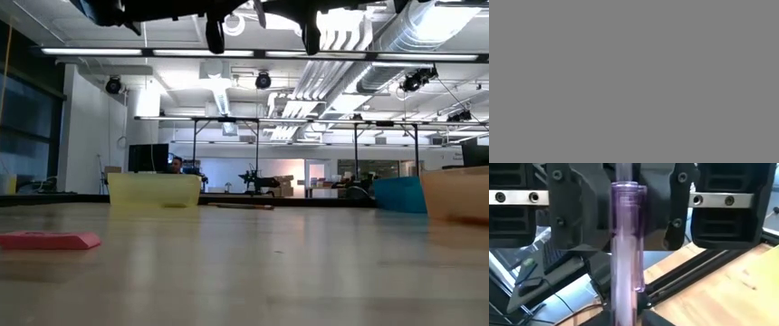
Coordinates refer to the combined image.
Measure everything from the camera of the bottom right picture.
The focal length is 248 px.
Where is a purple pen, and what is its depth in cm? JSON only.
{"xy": [625, 270], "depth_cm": 10.6}
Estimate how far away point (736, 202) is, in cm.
13.5
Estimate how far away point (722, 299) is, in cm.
52.1
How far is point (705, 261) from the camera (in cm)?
63.4
